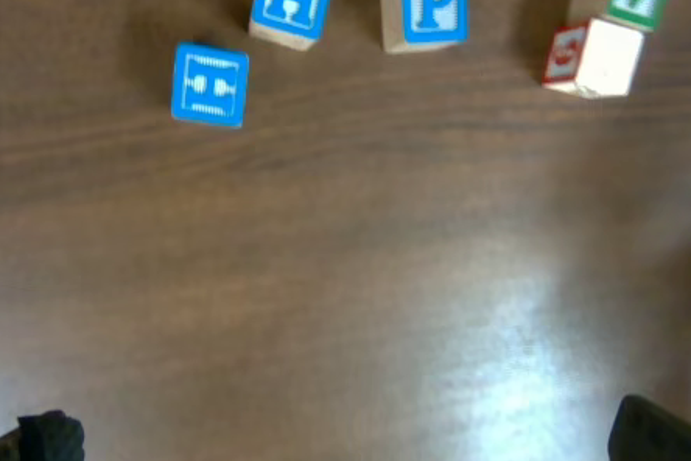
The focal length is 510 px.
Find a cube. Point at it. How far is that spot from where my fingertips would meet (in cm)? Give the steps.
Where the fingertips would meet: at (325, 436), depth ≈ 9.5 cm
Cube: at (411, 10), depth ≈ 22.5 cm
Ahead = object depth − fingertip depth = 22.5 − 9.5 = 13.0 cm
Right of the fingertips ≈ 3.7 cm
Down from the fingertips ≈ -14.4 cm
Total distance = √(ahead² + right² + down²) = √(13.0² + 3.7² + (-14.4)²) = 19.7 cm
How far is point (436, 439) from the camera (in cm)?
31.9
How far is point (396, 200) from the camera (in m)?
0.276
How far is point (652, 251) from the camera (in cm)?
31.8
